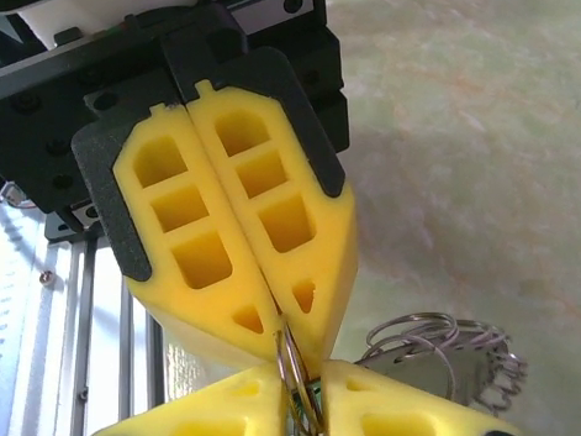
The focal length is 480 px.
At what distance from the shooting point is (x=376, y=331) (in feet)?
0.978

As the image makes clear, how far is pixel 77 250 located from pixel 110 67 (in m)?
0.288

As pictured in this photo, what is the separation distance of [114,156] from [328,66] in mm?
79

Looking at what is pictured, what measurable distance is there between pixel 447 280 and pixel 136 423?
28.0 cm

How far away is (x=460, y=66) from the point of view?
1.436 ft

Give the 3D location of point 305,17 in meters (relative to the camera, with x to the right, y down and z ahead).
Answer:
(0.005, -0.063, 0.148)

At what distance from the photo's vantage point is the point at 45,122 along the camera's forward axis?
0.122m

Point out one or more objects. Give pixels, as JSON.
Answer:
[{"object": "keys", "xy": [316, 431]}]

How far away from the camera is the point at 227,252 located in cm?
10.1

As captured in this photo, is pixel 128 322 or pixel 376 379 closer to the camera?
pixel 376 379

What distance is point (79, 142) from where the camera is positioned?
0.109 metres

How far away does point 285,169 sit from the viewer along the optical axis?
0.352 feet

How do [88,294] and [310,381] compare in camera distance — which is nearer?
[310,381]

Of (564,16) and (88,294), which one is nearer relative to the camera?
(88,294)

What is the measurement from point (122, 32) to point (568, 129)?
0.370 m

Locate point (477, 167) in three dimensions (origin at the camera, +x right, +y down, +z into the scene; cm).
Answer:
(14.6, -3.9, 36.9)

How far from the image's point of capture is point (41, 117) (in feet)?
0.396

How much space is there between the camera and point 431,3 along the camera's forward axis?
19.70 inches
